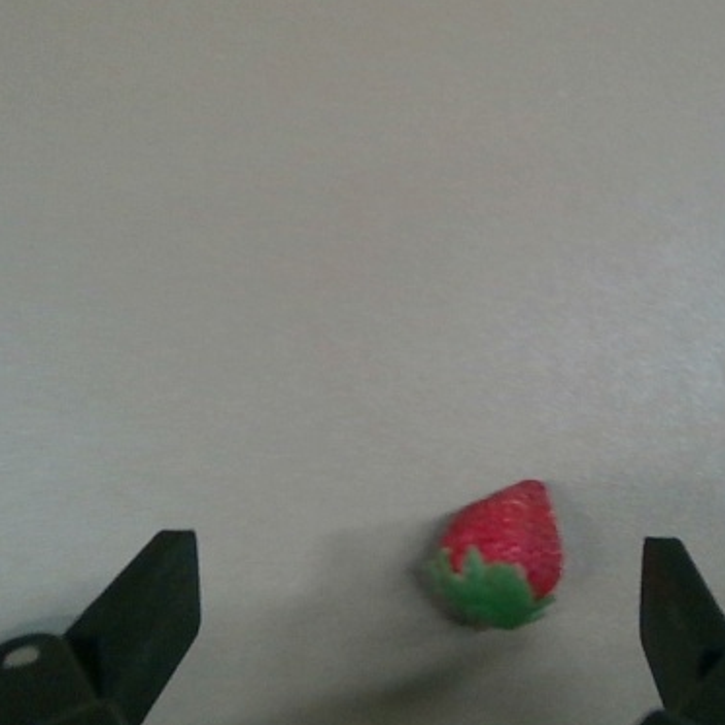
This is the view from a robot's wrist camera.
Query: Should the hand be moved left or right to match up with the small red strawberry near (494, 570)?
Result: right
